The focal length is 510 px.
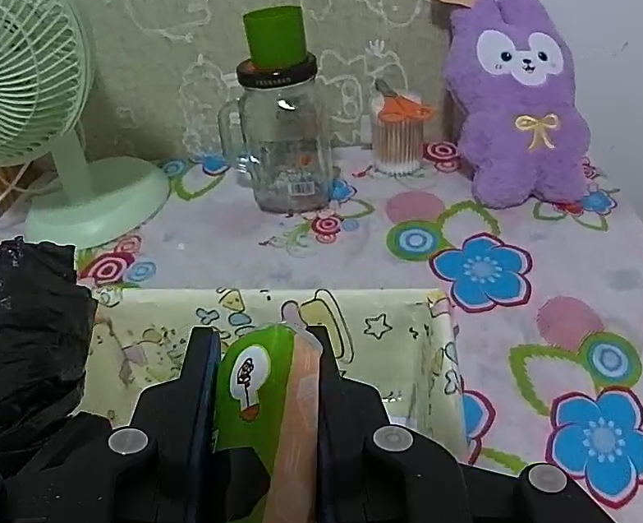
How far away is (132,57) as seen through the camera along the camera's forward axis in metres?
0.528

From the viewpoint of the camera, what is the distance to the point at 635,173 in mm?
591

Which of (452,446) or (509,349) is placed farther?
(509,349)

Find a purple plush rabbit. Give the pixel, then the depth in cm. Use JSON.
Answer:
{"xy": [520, 96], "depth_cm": 42.2}

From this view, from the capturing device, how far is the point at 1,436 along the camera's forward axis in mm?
109

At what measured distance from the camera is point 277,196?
46.7cm

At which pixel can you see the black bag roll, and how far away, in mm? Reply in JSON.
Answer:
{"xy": [20, 352], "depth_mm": 117}

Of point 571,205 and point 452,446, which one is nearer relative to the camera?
point 452,446

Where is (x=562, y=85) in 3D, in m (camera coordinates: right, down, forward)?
(0.236, -0.161, 0.425)

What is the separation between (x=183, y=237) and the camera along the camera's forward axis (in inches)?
18.52

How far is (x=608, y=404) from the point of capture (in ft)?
0.914

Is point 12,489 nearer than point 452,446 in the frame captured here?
Yes

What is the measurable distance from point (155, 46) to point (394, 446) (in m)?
0.557

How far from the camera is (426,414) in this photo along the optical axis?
217 millimetres

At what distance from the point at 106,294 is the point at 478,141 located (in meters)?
0.352

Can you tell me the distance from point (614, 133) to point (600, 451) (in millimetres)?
459

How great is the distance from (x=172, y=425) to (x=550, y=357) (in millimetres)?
300

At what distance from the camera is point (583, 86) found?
20.73 inches

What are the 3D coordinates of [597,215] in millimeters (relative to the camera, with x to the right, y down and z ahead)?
(266, -37, 433)
